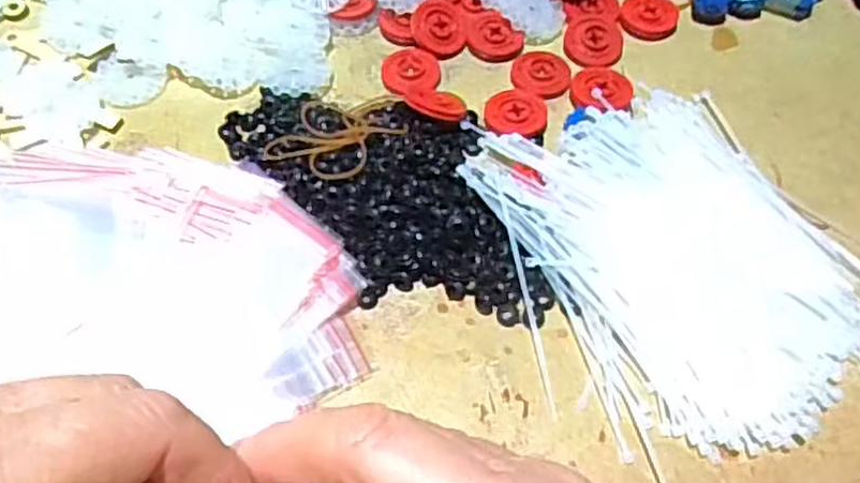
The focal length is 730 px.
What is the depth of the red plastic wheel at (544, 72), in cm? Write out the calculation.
Opposite edges: (510, 75), (571, 75)
Actual span ≈ 3.4 cm
Span in pixels = 571 − 510 = 61 px
Depth = focal length × actual span / span in pixels = 730 × 3.4 / 61 = 40.7 cm
